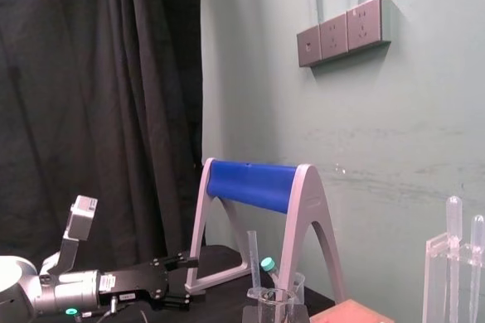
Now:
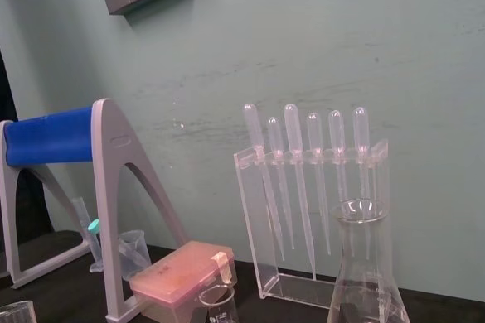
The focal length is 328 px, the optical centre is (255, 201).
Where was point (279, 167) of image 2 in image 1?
[476, 266]
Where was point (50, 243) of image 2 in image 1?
[214, 257]
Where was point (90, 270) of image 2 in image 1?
[248, 294]
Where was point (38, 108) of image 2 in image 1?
[216, 132]
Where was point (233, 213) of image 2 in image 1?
[379, 266]
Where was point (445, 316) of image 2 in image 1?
out of view
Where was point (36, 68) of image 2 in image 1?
[223, 101]
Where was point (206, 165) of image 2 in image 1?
[361, 213]
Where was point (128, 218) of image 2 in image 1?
[270, 241]
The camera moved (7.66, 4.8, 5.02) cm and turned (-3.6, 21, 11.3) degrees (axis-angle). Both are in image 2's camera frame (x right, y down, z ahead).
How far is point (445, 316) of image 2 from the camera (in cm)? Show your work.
Match in image 1: out of view, so can't triangulate
Estimated depth ≈ 33.7 cm
